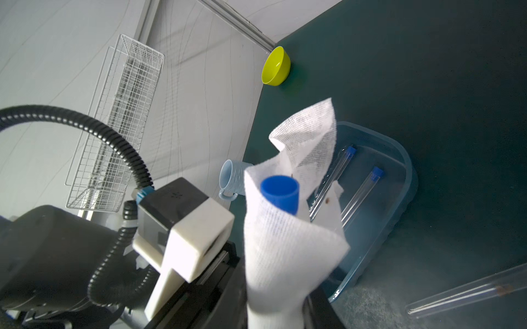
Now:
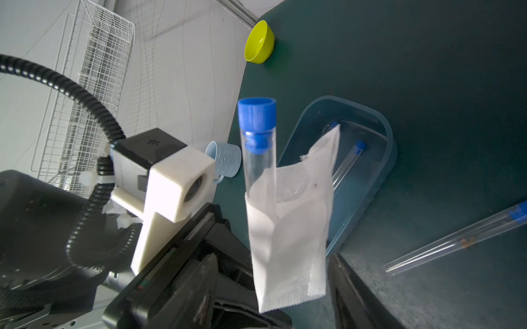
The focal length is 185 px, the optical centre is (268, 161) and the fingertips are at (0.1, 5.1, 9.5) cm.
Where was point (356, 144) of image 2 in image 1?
[373, 170]
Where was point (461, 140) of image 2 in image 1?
[489, 172]
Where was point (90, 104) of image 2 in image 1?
[120, 145]
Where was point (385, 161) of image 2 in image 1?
[404, 193]
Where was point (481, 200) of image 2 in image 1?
[516, 241]
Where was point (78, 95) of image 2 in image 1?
[109, 137]
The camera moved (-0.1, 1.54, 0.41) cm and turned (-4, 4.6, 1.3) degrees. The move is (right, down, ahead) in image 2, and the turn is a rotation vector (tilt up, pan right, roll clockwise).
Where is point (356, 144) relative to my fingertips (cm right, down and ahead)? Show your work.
Same point in image 1: (373, 170)
Lens distortion: small, but non-square pixels can throw off triangulation
Depth by eye ~ 30.5 cm
Right of the camera ~ 14.5 cm
Down from the camera ~ -2.6 cm
Offset = (right, down, depth) - fingertips = (14.5, -2.6, 30.5) - (0.1, 5.1, 9.5) = (14.4, -7.7, 21.0) cm
Between the fingers? no
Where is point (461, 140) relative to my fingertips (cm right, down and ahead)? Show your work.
Same point in image 1: (489, 172)
Lens distortion: small, but non-square pixels can throw off triangulation
Depth by eye ~ 21.8 cm
Right of the camera ~ 22.8 cm
Down from the camera ~ -2.3 cm
Offset = (right, down, depth) - fingertips = (22.8, -2.3, 21.8) - (0.1, 5.1, 9.5) = (22.7, -7.4, 12.3) cm
Between the fingers? no
